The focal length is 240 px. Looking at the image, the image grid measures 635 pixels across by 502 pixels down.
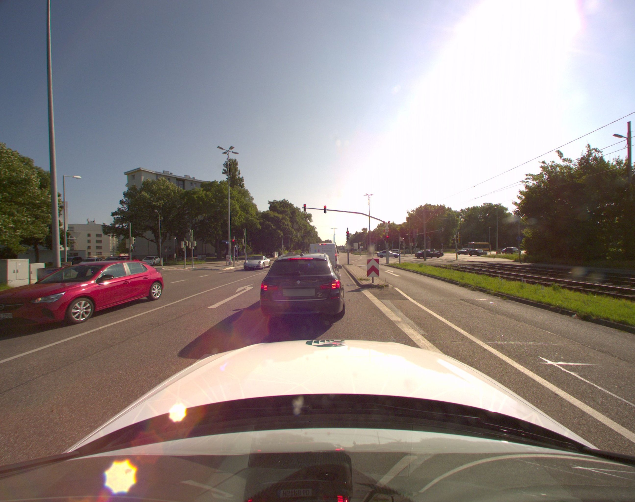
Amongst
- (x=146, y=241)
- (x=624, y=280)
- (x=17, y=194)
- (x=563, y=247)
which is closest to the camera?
(x=624, y=280)

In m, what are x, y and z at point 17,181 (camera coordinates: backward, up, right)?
(-18.76, 5.33, -24.06)

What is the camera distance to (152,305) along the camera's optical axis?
24.3 ft

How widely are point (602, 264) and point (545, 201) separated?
272 inches

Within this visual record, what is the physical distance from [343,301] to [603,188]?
2669 cm

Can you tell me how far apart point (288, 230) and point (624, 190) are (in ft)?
169

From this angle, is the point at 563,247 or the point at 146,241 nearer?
the point at 563,247

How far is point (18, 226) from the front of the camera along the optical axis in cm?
1949

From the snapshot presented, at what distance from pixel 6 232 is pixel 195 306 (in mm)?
20911

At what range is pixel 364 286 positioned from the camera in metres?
9.64

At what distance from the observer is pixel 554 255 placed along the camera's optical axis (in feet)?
82.9

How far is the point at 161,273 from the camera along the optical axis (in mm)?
8644

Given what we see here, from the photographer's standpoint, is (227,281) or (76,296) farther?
(227,281)

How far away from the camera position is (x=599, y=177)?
19.4 meters

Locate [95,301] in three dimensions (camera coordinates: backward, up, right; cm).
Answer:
(-610, -133, -582)

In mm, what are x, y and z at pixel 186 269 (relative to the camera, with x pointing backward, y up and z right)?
(-25933, -2176, -14772)

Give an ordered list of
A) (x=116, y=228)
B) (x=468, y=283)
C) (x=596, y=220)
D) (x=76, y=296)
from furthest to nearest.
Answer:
1. (x=116, y=228)
2. (x=596, y=220)
3. (x=468, y=283)
4. (x=76, y=296)

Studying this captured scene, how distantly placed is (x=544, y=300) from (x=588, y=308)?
0.94 m

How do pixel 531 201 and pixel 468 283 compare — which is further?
pixel 531 201

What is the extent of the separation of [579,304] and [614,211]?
21.7 meters

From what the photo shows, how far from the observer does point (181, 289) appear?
35.4 ft

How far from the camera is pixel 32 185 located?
19.2m

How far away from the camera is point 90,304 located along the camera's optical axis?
616 cm
